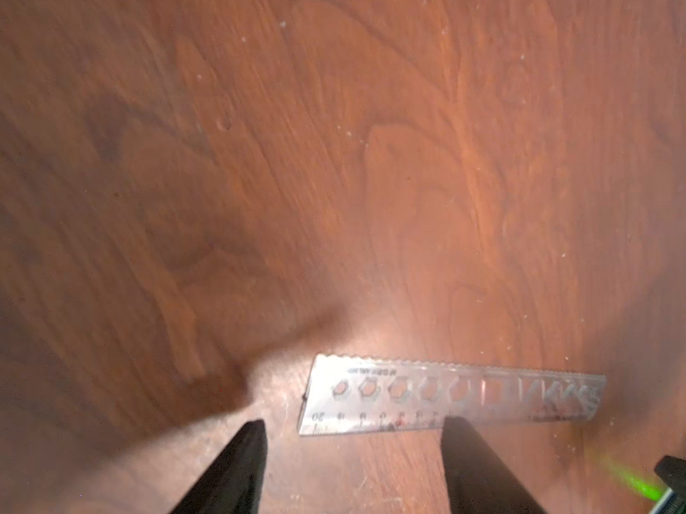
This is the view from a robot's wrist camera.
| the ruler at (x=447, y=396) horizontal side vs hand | Right. |
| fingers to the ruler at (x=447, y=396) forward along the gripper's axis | 0.041 m. |
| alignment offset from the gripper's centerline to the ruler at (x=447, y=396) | 0.043 m to the right / 0.037 m down. |
